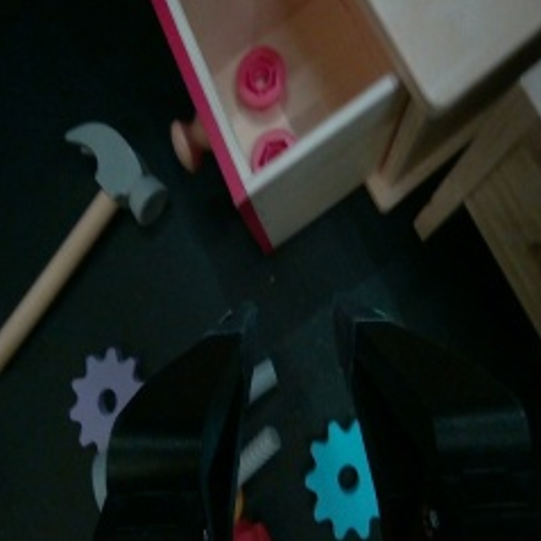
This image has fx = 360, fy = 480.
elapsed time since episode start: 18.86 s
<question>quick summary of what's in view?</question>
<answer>A gripper over a dark surface with a toy hammer, purple and teal gear-shaped pieces, grey screw-like parts, and an open wooden drawer holding two pinkish-red round pieces.</answer>
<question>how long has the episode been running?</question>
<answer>18.86 s</answer>
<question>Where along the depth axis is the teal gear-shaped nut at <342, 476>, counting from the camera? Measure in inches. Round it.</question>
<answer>~9 in</answer>
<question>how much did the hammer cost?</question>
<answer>Can't tell the hammer's price from a photo.</answer>
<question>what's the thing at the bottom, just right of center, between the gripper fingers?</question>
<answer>It's a teal gear-shaped piece with a hole in the middle.</answer>
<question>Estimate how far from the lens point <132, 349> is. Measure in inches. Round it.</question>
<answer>~10 in</answer>
